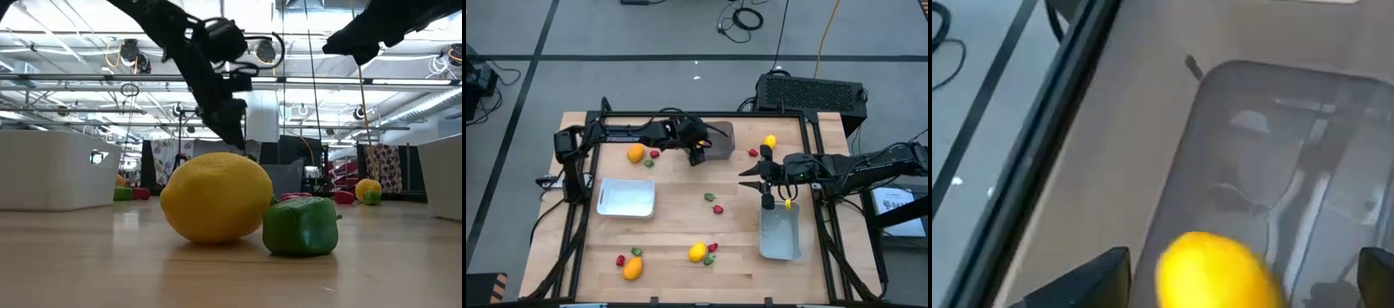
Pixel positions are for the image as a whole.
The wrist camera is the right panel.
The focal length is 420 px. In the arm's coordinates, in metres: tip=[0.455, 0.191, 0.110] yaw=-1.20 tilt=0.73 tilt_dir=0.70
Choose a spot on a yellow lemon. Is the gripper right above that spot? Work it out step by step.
Yellow lemon: pixel (1220, 305)
Where the gripper would land: (1288, 304)
Error right in the picture ≈ -0.019 m
Error up in the picture ≈ -0.004 m
Picture right, in the arm's axes = (cos(yaw), sin(yaw)) = (cos(-1.20), sin(-1.20)) = (0.362, -0.932)
Picture up, in the arm's axes = (-sin(yaw), cos(yaw)) = (0.932, 0.362)
Move = error right × picture right + error up × picture up = -0.019 × (0.362, -0.932) + (-0.004) × (0.932, 0.362) = (-0.011, 0.016) m
New position = tip + move = (0.455, 0.191) + (-0.011, 0.016) = (0.444, 0.207) m
Distance to move = √((-0.011)² + 0.016²) = 0.019 m
Lined up (within 0.02 m)? 0.019 < 0.02, so yes
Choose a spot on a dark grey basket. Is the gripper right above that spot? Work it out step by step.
Dark grey basket: pixel (1312, 157)
Where the gripper would land: (1288, 304)
Error right in the picture ≈ 0.017 m
Error up in the picture ≈ 0.073 m
Picture right, in the arm's axes = (cos(yaw), sin(yaw)) = (cos(-1.20), sin(-1.20)) = (0.362, -0.932)
Picture up, in the arm's axes = (-sin(yaw), cos(yaw)) = (0.932, 0.362)
Move = error right × picture right + error up × picture up = 0.017 × (0.362, -0.932) + 0.073 × (0.932, 0.362) = (0.074, 0.011) m
New position = tip + move = (0.455, 0.191) + (0.074, 0.011) = (0.529, 0.202) m
Distance to move = √(0.074² + 0.011²) = 0.075 m
Lined up (within 0.02 m)? 0.075 ≥ 0.02, so no
